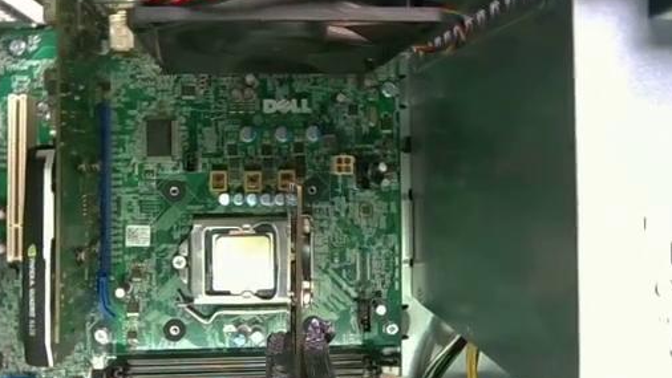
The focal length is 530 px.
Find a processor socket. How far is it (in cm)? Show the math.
Location: (237, 255)
Opposite edges: (233, 216), (235, 304)
Apparent size = sqrt((235 - 233)^2 + (304 - 216)^2) = 88 px
Actual size: about 4.7 cm
Depth = focal length * actual size / apparent size = 530 * 4.7 / 88 = 28.3 cm
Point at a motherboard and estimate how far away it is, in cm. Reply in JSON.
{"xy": [128, 195], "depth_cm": 28.6}
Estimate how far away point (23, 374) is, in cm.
27.9
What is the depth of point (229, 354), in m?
0.286
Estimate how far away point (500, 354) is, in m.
0.198
